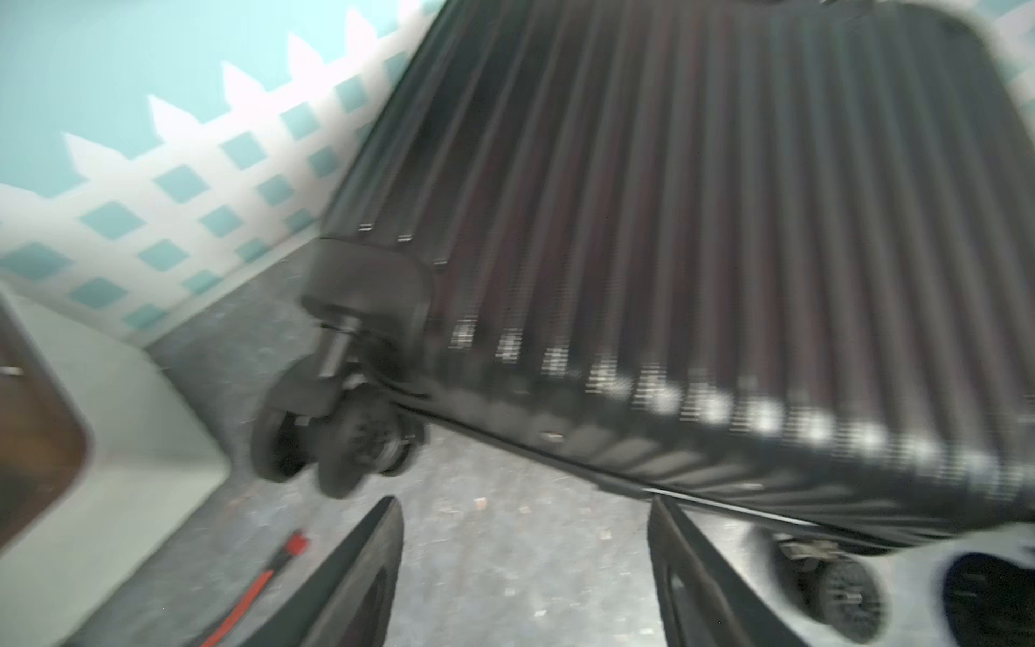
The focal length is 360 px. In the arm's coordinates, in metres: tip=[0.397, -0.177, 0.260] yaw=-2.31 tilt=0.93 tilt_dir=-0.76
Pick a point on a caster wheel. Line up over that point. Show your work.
Caster wheel: pixel (846, 603)
Going straight down, the gripper lands at: (513, 511)
Gap right in the picture ≈ 0.240 m
Gap up in the picture ≈ -0.056 m
Picture right, in the arm's axes = (cos(yaw), sin(yaw)) = (cos(-2.31), sin(-2.31)) = (-0.674, -0.739)
Picture up, in the arm's axes = (-sin(yaw), cos(yaw)) = (0.739, -0.674)
Move = gap right × picture right + gap up × picture up = 0.240 × (-0.674, -0.739) + (-0.056) × (0.739, -0.674) = (-0.203, -0.140) m
New position = tip + move = (0.397, -0.177) + (-0.203, -0.140) = (0.194, -0.317) m
Distance to move = √((-0.203)² + (-0.140)²) = 0.247 m
Lined up before moving (within 0.02 m)? 0.247 ≥ 0.02, so no
